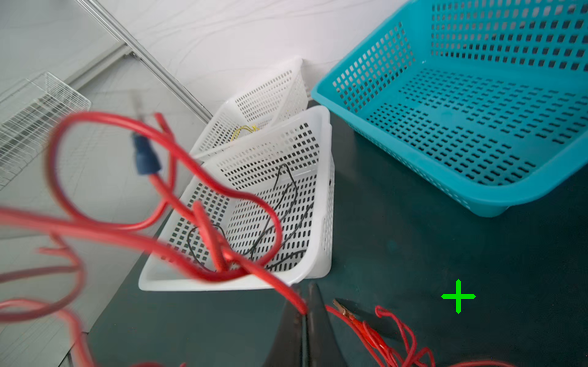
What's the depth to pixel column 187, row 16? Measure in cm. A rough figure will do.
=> 55 cm.
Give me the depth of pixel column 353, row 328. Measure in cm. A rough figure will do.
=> 23 cm.
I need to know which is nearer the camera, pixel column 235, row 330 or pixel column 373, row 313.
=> Pixel column 373, row 313.
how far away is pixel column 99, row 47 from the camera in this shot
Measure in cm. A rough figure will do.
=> 59 cm.
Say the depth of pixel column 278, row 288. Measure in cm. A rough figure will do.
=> 8 cm.
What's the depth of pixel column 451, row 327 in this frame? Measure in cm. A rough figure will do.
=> 19 cm.
